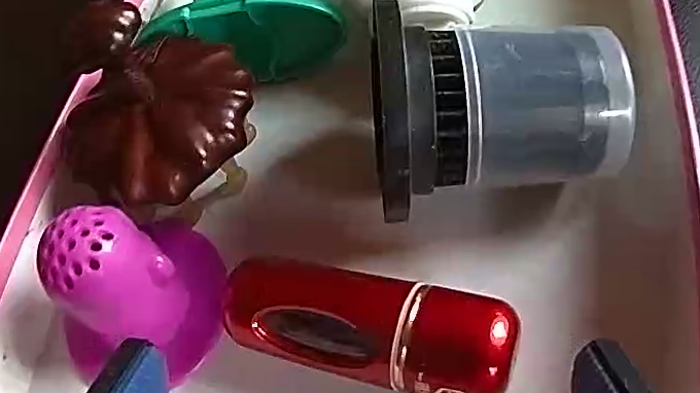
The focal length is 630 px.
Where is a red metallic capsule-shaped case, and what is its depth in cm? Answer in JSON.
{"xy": [401, 335], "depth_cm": 13.6}
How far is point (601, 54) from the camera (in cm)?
14.9
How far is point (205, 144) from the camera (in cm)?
17.4
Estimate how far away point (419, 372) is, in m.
0.135
